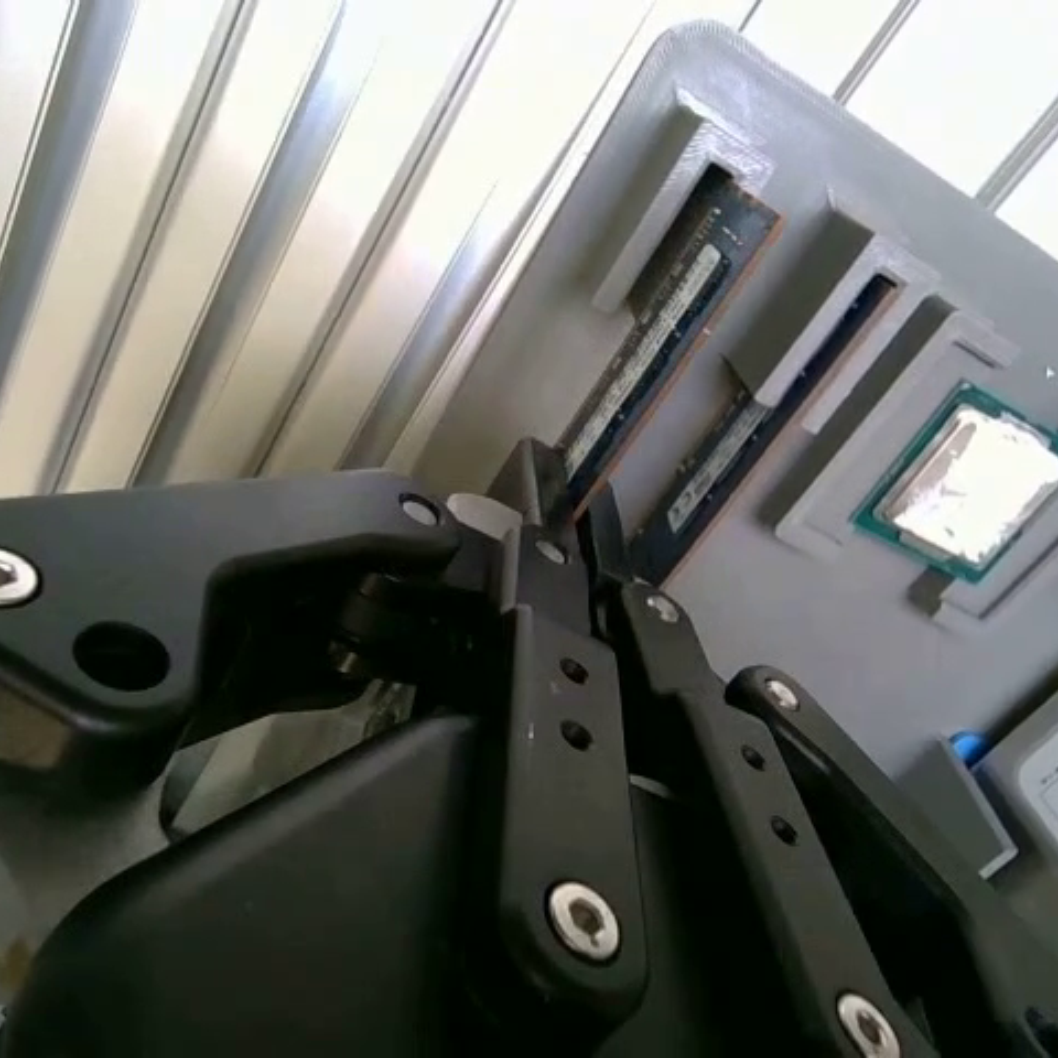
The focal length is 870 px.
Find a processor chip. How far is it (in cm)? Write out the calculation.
Location: (981, 468)
Edges: (919, 555), (1025, 420)
Apparent size = sqrt((1025 - 919)^2 + (555 - 420)^2) = 172 px
Actual size: about 3.5 cm
Depth = focal length * actual size / apparent size = 870 * 3.5 / 172 = 17.7 cm
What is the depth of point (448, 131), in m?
0.166
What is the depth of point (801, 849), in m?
0.082
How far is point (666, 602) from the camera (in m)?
0.134
